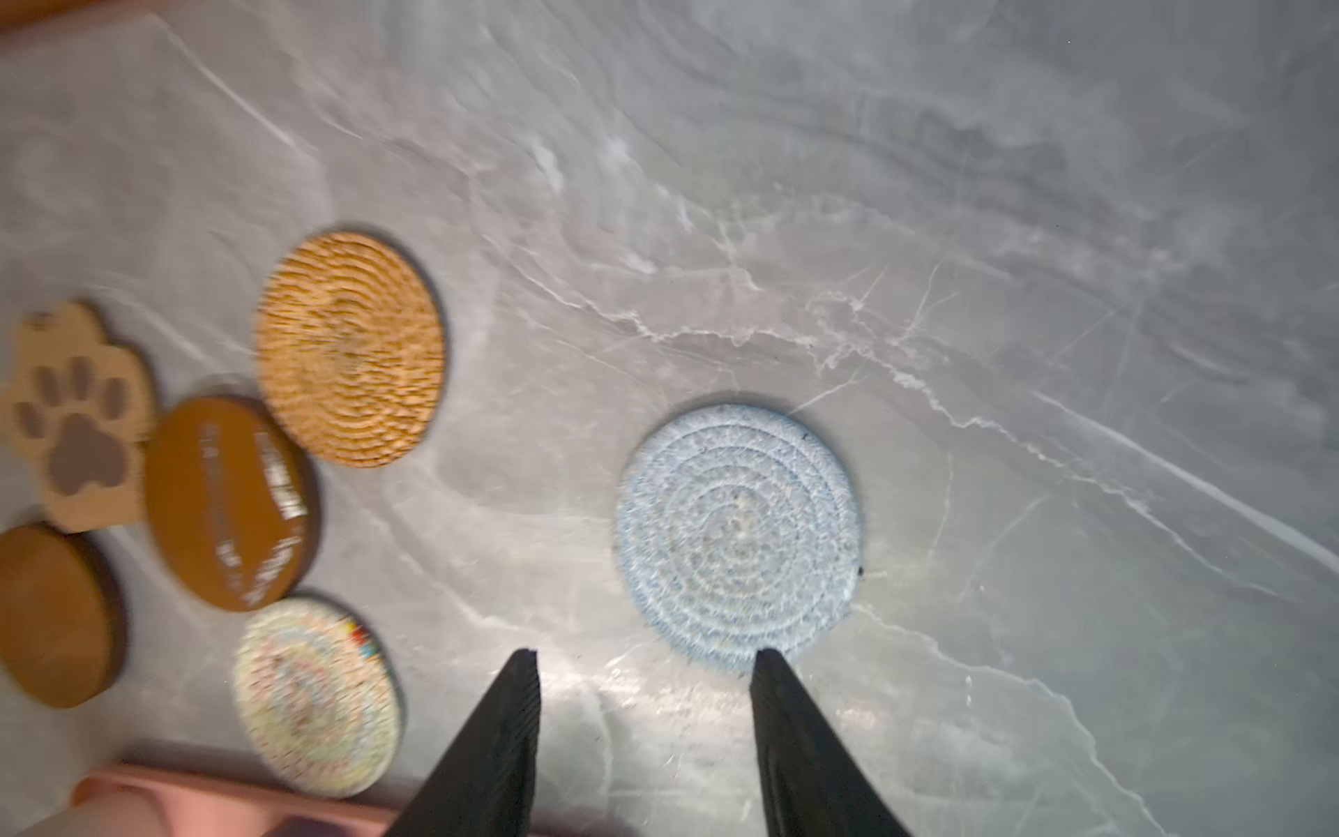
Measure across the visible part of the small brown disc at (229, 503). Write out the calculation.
Actual size ≈ 10.8 cm
Edges: (222, 397), (237, 610)
Size in pixels = sqrt((237 - 222)^2 + (610 - 397)^2) = 214 px
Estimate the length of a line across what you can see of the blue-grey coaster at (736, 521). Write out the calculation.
Actual size ≈ 10.2 cm
Edges: (623, 571), (854, 497)
Size in pixels = sqrt((854 - 623)^2 + (571 - 497)^2) = 243 px
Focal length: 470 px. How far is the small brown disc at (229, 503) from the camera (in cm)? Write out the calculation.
Distance from the camera = focal length * actual size / size in pixels = 470 * 10.8 / 214 = 23.7 cm
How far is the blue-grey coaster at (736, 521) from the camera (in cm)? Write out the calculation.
Distance from the camera = focal length * actual size / size in pixels = 470 * 10.2 / 243 = 19.7 cm
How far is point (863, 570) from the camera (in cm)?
19.3
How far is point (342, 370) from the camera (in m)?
0.232
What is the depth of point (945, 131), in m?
0.172
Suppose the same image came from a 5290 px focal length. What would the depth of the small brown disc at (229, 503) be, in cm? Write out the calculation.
Distance from the camera = focal length * actual size / size in pixels = 5290 * 10.8 / 214 = 267.0 cm
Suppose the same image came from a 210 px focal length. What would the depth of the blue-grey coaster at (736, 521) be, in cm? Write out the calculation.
Distance from the camera = focal length * actual size / size in pixels = 210 * 10.2 / 243 = 8.8 cm
